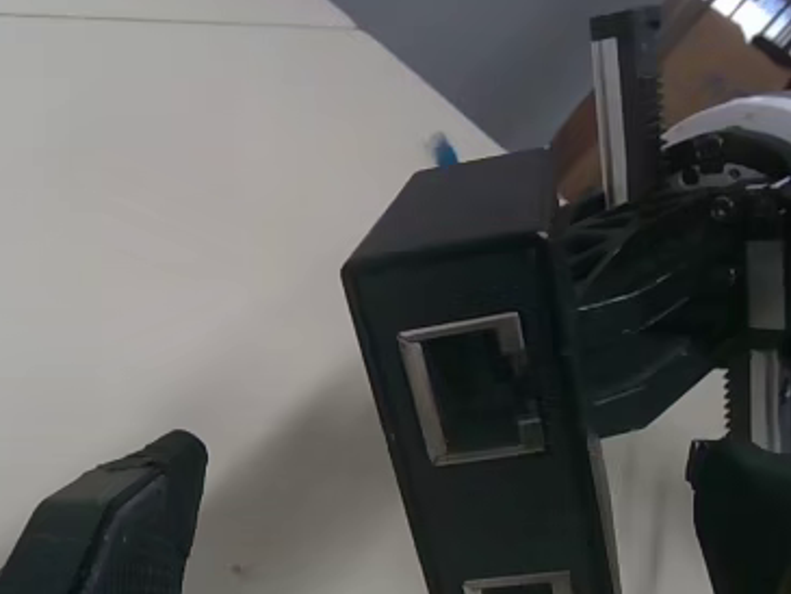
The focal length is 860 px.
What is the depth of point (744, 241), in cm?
15.6
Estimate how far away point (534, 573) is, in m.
0.10
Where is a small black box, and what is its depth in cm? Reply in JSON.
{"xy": [458, 291], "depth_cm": 9.0}
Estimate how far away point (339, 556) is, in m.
0.25
